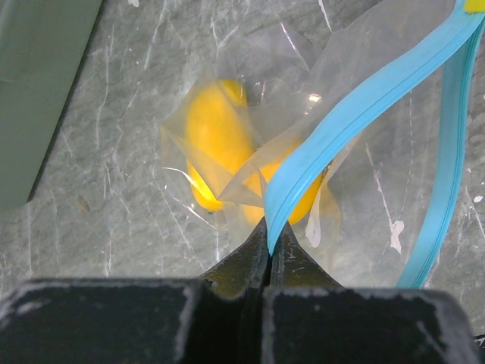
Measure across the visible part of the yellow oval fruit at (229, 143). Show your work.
Actual size ≈ 5.0 cm
Edges: (196, 148), (251, 140)
Apparent size = √((251 - 196)² + (148 - 140)²) = 56 px
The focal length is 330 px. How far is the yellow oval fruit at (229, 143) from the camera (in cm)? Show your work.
Distance = focal length · actual size / apparent size = 330 · 5.0 / 56 = 29.5 cm
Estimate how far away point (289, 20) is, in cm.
31.8
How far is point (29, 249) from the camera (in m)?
0.389
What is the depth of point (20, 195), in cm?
35.8
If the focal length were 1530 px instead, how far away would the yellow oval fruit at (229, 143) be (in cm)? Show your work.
Distance = focal length · actual size / apparent size = 1530 · 5.0 / 56 = 136.6 cm
